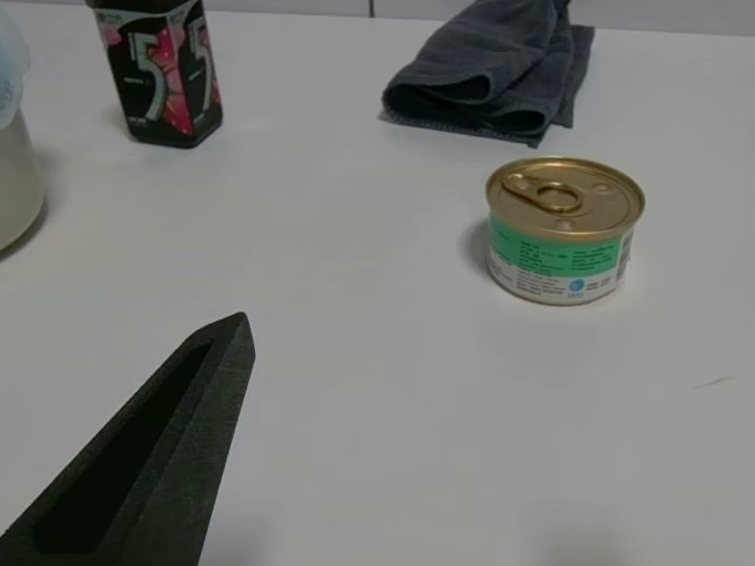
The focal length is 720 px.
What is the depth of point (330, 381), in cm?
27.3
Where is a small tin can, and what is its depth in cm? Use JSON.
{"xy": [567, 203], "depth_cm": 31.0}
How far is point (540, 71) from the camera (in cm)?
45.5
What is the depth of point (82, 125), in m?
0.439
